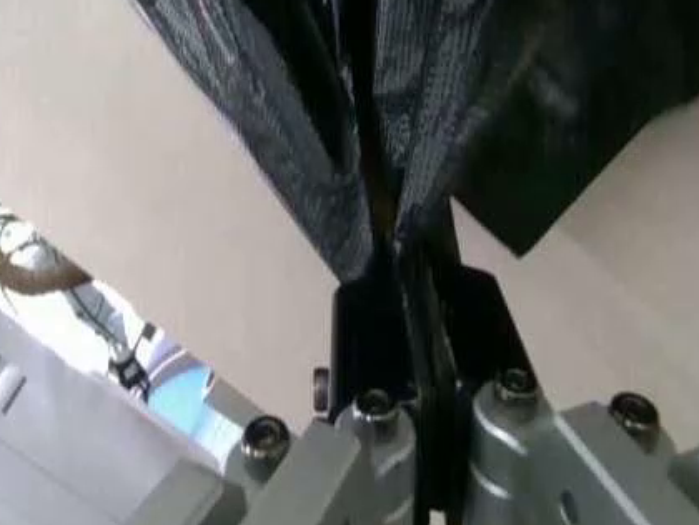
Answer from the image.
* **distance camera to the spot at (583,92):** 10.5 inches
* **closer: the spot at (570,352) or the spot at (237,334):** the spot at (570,352)
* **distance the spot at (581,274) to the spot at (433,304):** 11.4 inches
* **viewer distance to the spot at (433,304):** 4.6 inches
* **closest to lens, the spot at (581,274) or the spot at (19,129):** the spot at (581,274)
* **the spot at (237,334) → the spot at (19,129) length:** 9.7 inches
